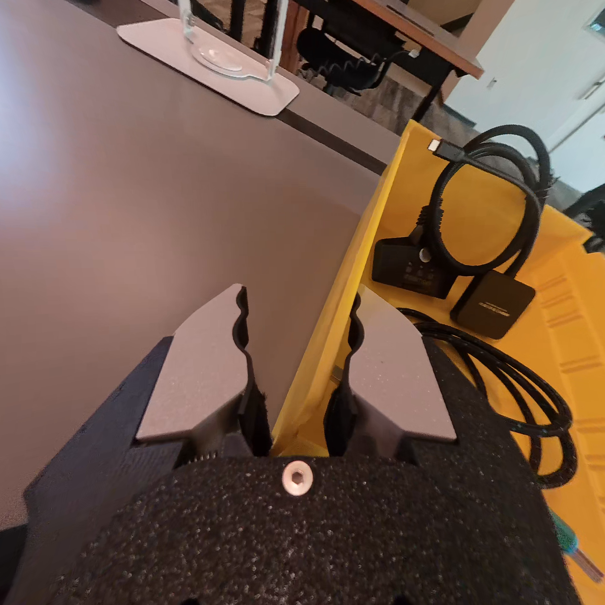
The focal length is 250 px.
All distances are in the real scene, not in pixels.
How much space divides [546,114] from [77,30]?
16.543ft

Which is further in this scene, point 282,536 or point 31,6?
point 31,6

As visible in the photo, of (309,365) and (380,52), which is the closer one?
(309,365)

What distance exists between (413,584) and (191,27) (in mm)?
605

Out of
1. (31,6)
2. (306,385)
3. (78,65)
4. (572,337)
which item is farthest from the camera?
(31,6)

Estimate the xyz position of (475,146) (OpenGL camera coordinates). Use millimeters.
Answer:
(142, 127, -207)

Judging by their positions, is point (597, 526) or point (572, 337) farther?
point (572, 337)

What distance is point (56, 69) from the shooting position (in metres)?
0.257

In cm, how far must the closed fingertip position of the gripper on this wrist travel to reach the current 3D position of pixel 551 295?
25.1

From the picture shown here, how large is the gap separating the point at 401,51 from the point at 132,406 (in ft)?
5.621

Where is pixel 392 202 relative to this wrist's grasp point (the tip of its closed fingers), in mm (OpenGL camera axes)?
(100, 101, -132)

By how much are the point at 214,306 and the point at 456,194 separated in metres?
0.254

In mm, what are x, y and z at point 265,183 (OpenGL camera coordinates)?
(-41, 131, -280)

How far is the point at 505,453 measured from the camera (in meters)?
0.058

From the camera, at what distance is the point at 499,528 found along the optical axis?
0.047m

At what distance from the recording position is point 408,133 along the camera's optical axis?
0.725 feet

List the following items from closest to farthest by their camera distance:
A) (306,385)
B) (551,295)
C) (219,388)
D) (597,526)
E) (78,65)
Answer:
(219,388) < (306,385) < (597,526) < (551,295) < (78,65)

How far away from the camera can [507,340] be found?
0.823ft

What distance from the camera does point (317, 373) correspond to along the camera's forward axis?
89mm

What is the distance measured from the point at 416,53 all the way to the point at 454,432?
1.709 meters

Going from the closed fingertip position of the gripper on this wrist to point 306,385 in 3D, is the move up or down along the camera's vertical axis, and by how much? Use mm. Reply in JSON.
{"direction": "down", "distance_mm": 41}

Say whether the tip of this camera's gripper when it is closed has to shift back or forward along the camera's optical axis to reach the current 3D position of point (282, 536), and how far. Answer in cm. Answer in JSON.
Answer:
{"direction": "back", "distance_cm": 10.2}

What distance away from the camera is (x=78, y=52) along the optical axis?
0.284m

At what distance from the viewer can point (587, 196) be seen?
1.679 metres

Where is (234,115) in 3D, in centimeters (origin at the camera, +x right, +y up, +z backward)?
(-8.8, 24.4, -33.1)

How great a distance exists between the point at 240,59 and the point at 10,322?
0.488 meters

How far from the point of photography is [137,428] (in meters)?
0.062
